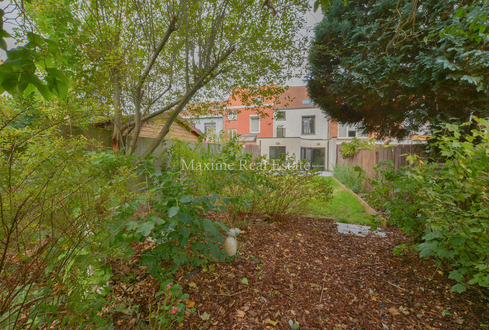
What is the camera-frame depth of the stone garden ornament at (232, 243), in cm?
216.4
